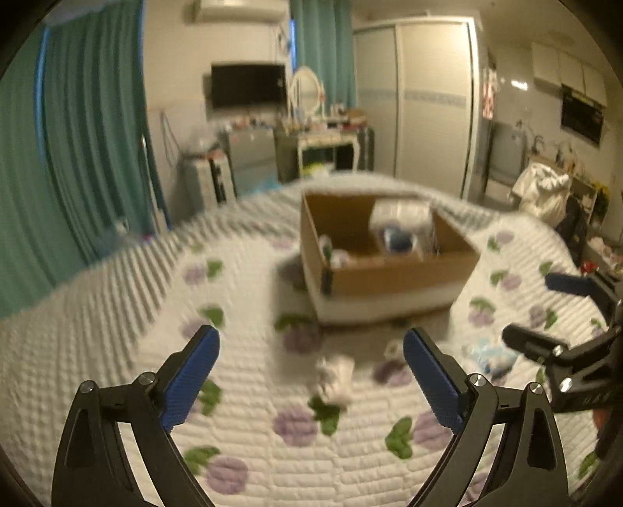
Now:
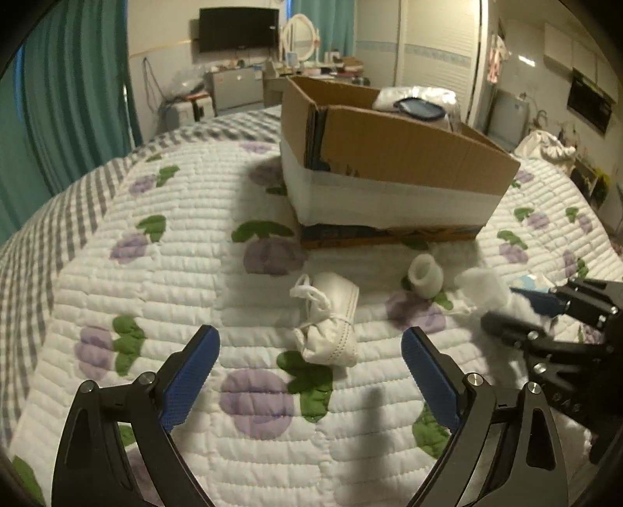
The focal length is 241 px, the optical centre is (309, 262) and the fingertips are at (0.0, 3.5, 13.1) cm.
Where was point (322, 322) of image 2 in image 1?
[332, 380]
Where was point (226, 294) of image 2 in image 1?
[273, 365]
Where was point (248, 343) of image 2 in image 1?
[290, 394]
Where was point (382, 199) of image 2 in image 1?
[371, 305]
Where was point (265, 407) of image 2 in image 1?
[301, 428]
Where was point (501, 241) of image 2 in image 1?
[472, 308]
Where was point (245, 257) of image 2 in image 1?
[284, 341]
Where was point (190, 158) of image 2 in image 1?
[230, 254]
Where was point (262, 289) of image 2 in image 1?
[296, 361]
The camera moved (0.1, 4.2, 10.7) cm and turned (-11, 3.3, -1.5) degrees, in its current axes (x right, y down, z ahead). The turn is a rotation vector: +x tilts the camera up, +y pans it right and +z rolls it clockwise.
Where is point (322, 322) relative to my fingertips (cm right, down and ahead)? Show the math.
Match in image 1: (332, 380)
Lens distortion: small
With the camera's turn undone = (332, 380) rotated by (11, -3.3, 1.5) degrees = (315, 327)
Parallax in x = 315 − 322 = -7 px, too small to triangulate
Estimated depth ≈ 12.9 cm
Right of the camera = (x − centre x) × depth / focal length = (322 − 309) × 12.9 / 241 = 0.7 cm
Down from the camera = (y − centre y) × depth / focal length = (322 − 262) × 12.9 / 241 = 3.2 cm
Offset = (right, down, depth) − fingertips = (0.7, 3.2, 12.9) − (0.0, 3.5, 13.1) = (0.7, -0.3, -0.2) cm
Between the fingers? yes
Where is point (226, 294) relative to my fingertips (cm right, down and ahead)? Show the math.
Match in image 1: (273, 365)
Lens distortion: small
With the camera's turn undone = (273, 365) rotated by (11, -3.3, 1.5) degrees = (259, 314)
Parallax in x = 259 − 226 = 33 px
Pixels from centre = 259 − 309 = -50 px
Depth = (focal length × move right − pixels from centre × move ahead) / parallax = (241 × 0.1 − (-50) × 10.7) / 33 = (24.1 − (-535)) / 33 = 559.1 / 33 = 16.9 cm
Right of the camera ≈ -6.1 cm
Down from the camera ≈ 2.3 cm
Offset = (right, down, depth) − fingertips = (-6.1, 2.3, 16.9) − (0.0, 3.5, 13.1) = (-6.1, -1.2, 3.8) cm
Between the fingers? no
